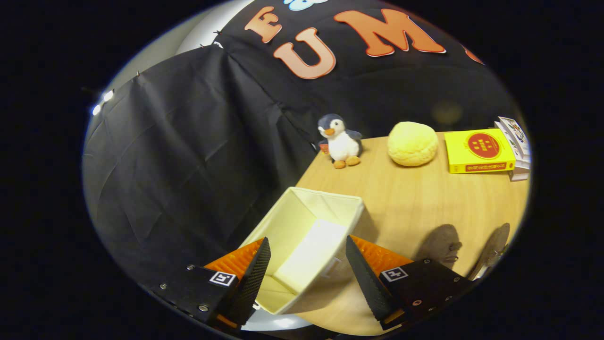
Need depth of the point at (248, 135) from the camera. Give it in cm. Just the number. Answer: 90.8
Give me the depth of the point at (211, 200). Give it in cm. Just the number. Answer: 70.9
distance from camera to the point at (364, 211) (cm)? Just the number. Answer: 22.4
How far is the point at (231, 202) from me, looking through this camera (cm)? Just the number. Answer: 79.4
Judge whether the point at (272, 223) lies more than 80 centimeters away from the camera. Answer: No.
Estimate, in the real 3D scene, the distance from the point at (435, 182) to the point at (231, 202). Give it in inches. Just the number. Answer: 36.5
